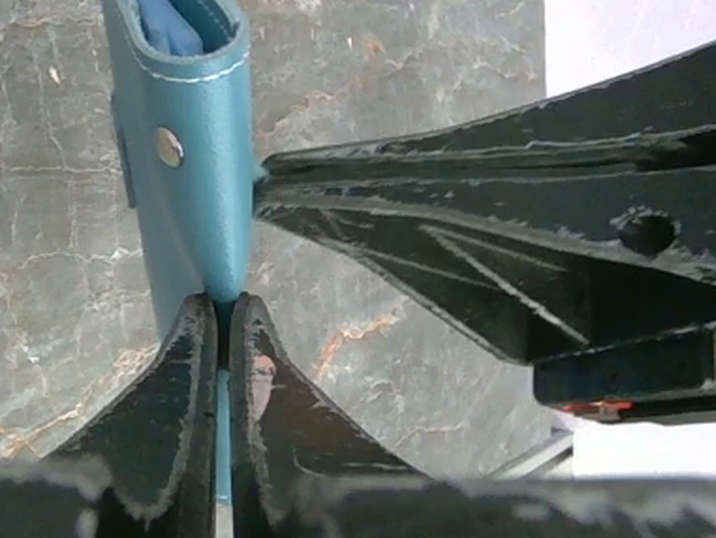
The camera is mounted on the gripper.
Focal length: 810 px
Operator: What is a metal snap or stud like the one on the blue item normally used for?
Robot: Fastening or holding material together
Operator: Along the optical axis, what's the offset from the spot at (322, 162) to the spot at (40, 98)? Answer in a sentence.
Robot: Subtracting the depth of the spot at (322, 162) from that of the spot at (40, 98) gives 0.088m.
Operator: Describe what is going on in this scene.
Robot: A blue leather-like case with pale stitching and a round metal stud is held between the dark, scuffed jaws of a gripper at the bottom of the view. Another dark gripper-like piece reaches in from the right, its tip touching the side of the case. Behind them is a grey, stone-patterned surface with white areas on the right.
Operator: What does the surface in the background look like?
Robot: Grey, veined stone or marble
